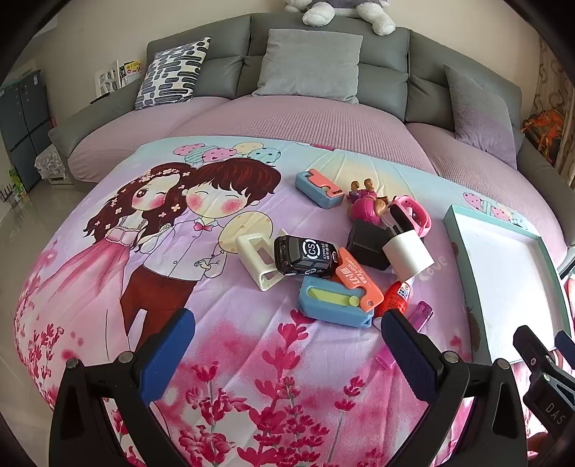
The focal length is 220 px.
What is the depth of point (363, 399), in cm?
13.9
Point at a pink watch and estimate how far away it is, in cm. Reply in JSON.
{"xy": [412, 215], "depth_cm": 24.3}
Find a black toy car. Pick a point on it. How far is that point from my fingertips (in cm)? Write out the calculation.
Where the fingertips would meet: at (286, 304), depth ≈ 13.1 cm
Black toy car: at (306, 256), depth ≈ 17.9 cm
Ahead = object depth − fingertip depth = 17.9 − 13.1 = 4.8 cm
Right of the fingertips ≈ 1.6 cm
Down from the fingertips ≈ -2.8 cm
Distance = √(ahead² + right² + down²) = √(4.8² + 1.6² + (-2.8)²) = 5.8 cm
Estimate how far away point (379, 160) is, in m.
0.381
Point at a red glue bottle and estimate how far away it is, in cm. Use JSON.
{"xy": [395, 296], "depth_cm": 18.8}
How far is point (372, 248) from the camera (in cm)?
21.4
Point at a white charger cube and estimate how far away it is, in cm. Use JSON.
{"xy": [408, 254], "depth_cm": 18.3}
